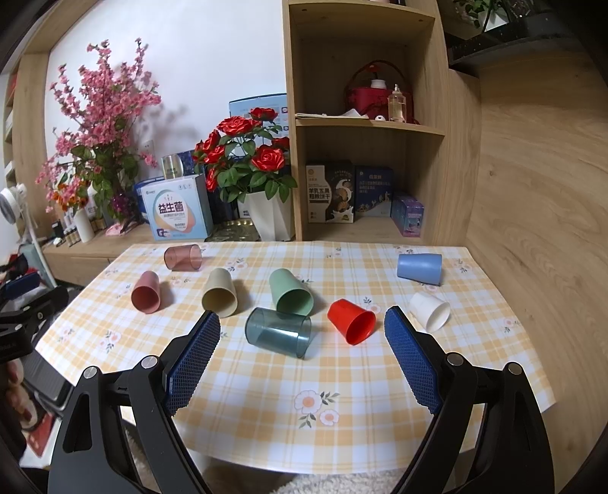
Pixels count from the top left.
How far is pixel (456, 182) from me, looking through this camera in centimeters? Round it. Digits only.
55

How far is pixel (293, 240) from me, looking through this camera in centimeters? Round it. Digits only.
77

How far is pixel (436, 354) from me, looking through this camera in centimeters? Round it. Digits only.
7

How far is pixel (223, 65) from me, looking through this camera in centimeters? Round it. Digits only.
73

